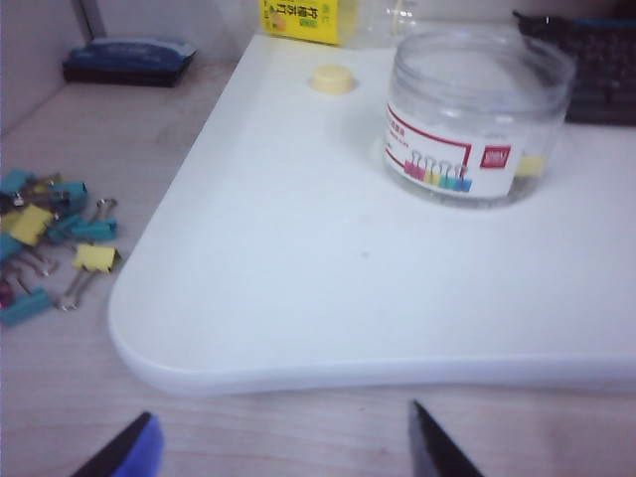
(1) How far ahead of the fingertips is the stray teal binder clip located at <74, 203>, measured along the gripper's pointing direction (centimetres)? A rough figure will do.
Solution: 24cm.
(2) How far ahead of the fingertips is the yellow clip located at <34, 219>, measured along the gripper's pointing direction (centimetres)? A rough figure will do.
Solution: 21cm.
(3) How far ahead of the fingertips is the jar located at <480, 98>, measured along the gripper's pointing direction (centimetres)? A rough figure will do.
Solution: 17cm.
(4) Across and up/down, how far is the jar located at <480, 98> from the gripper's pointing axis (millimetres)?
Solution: Right: 84mm, up: 32mm.
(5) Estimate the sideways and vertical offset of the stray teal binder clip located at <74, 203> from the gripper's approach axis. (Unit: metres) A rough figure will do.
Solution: Left: 0.18m, down: 0.06m.
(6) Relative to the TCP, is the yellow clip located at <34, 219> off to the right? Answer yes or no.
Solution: No.
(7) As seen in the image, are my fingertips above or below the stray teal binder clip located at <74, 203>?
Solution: Below.
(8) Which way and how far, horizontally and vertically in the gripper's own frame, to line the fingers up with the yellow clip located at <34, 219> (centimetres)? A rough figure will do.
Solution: Left: 19cm, down: 6cm.
